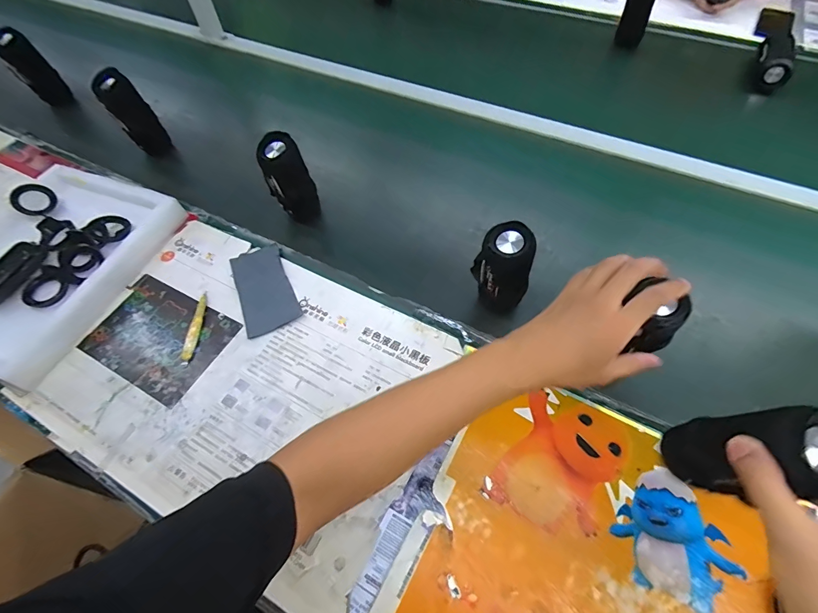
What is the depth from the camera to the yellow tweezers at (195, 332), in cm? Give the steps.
Opposite edges: (206, 294), (183, 364)
True span across the view ~ 10.9 cm
Apparent span = sqrt((206 - 183)**2 + (364 - 294)**2) = 74 px
Focal length ~ 390 px
Depth = focal length * true span / apparent span = 390 * 10.9 / 74 = 57.4 cm
